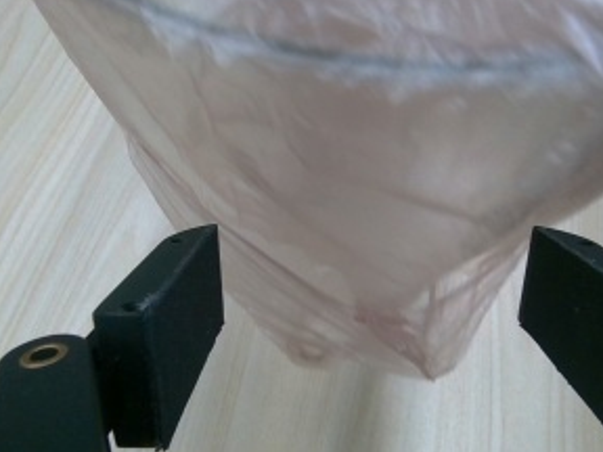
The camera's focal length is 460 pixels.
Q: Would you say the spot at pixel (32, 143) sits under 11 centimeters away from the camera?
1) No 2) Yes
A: 1
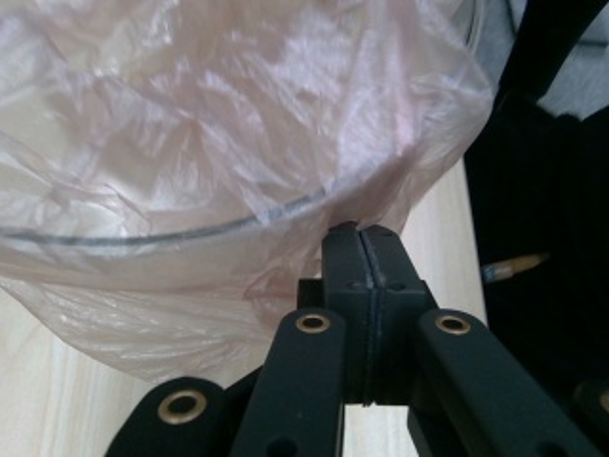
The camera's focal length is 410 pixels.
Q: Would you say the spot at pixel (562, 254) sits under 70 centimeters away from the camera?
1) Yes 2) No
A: 1
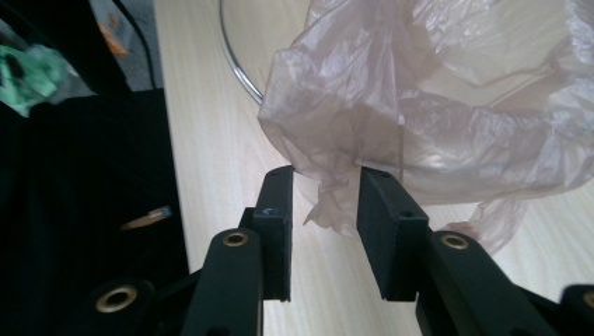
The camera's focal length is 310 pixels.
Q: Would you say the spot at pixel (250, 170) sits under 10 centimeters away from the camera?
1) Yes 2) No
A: 2
